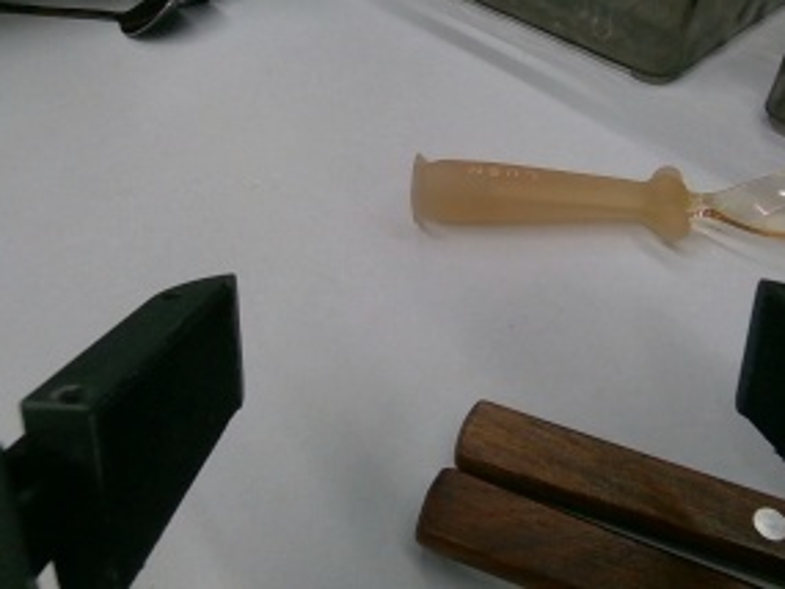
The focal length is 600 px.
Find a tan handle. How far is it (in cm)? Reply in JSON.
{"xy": [466, 194], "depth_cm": 17.3}
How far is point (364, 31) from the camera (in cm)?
26.8
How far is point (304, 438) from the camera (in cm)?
14.1
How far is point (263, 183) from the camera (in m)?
0.206
